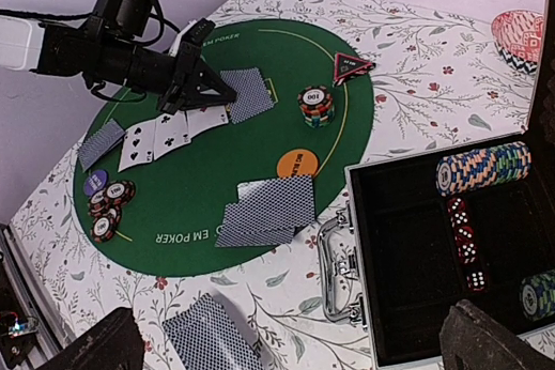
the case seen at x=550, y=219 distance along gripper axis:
15.6 cm
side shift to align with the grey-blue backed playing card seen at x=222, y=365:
6.1 cm left
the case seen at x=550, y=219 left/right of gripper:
right
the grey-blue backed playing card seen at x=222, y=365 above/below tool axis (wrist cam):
22.3 cm down
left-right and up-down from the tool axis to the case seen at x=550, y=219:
24.6 cm right and 9.5 cm down
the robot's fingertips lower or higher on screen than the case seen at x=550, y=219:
lower
